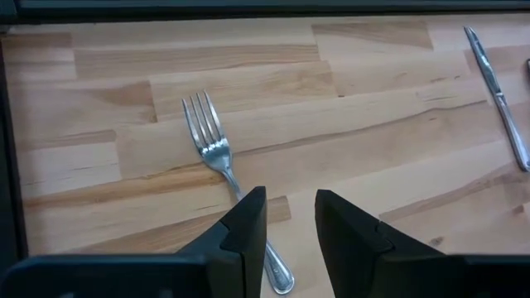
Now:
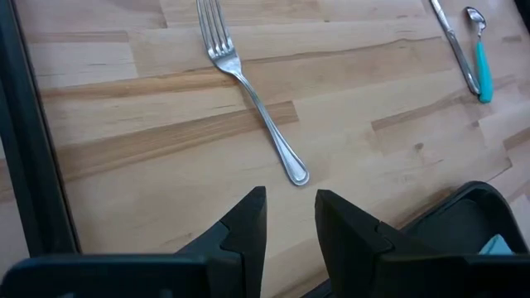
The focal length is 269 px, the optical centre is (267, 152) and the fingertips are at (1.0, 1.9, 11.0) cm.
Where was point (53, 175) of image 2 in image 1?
out of view
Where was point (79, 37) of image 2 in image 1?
[66, 141]
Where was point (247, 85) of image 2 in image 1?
[235, 181]
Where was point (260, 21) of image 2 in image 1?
[261, 103]
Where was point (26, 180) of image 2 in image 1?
out of view
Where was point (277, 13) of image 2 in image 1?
[282, 92]
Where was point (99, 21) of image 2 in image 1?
[88, 121]
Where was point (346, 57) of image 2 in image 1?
[359, 137]
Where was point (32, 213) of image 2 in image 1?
out of view
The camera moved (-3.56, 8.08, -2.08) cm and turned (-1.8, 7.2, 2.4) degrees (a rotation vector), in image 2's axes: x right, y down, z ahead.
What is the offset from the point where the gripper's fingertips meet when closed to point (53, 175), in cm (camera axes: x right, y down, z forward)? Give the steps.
Same point in image 1: out of view, so can't triangulate
Estimated depth: about 17.4 cm
Right of the camera: about -14.0 cm
Down from the camera: about 1.5 cm
Offset = (right, down, depth) - fingertips = (-14.0, 1.5, 17.4) - (1.0, 1.9, 11.0) = (-15.0, -0.4, 6.4) cm
Is that point where the fingertips would close? no
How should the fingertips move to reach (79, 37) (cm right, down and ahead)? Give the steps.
Same point in image 1: (66, 141)
Lens distortion: small
Corrected for the turn = (66, 141) rotated by (1.8, -7.2, -2.4) degrees = (7, 141)
Disparity in y = 141 - 37 = 104 px
Pixels from centre = 141 - 152 = -11 px
Depth = (focal length * move down - pixels from centre * move ahead) / disparity = (269 * 8.08 - (-11) * (-2.08)) / 104 = (2173.52 - 22.88) / 104 = 2150.64 / 104 = 20.7 cm
Right of the camera: about -14.6 cm
Down from the camera: about -9.0 cm
Offset = (right, down, depth) - fingertips = (-14.6, -9.0, 20.7) - (1.0, 1.9, 11.0) = (-15.6, -10.9, 9.7) cm
Is that point where the fingertips would close? no
